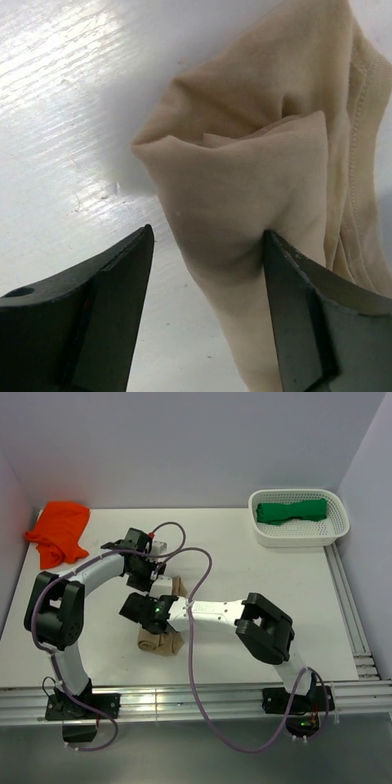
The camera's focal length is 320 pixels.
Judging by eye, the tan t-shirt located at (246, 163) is 0.13 m from the camera.
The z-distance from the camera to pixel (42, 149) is 0.15 m.
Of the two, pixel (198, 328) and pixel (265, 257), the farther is pixel (198, 328).
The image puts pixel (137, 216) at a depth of 0.18 m.
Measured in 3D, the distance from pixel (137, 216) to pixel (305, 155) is 0.09 m.
